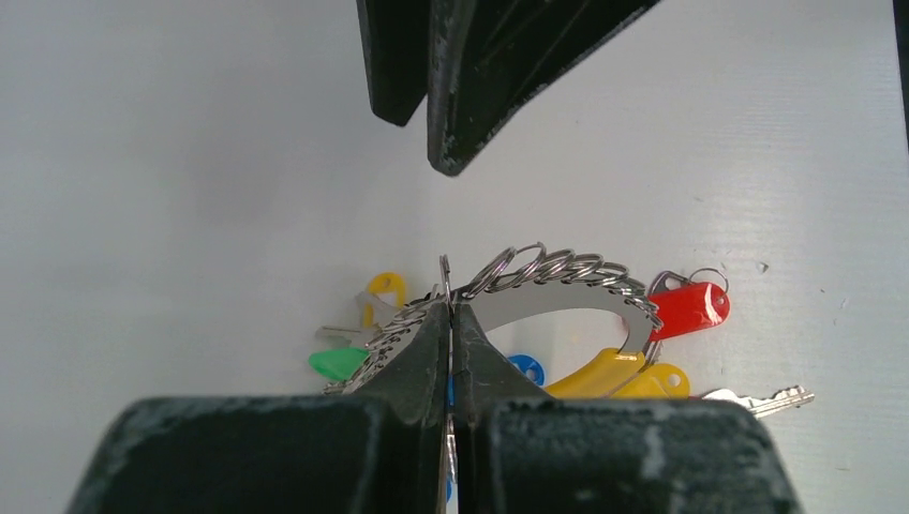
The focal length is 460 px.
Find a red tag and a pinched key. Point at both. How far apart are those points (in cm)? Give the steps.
Red tag: at (693, 311), depth: about 22.5 cm
Pinched key: at (793, 396), depth: about 21.6 cm
Gap across the image: about 5.9 cm
Depth gap = 22.5 - 21.6 = 0.9 cm
Straight-line distance = sqrt(gap across the image^2 + depth gap^2) = sqrt(5.9^2 + 0.9^2) = 6.0 cm
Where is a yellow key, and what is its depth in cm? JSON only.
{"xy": [613, 366], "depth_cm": 17.9}
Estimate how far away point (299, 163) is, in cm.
27.8
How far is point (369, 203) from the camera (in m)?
0.266
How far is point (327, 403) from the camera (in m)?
0.034
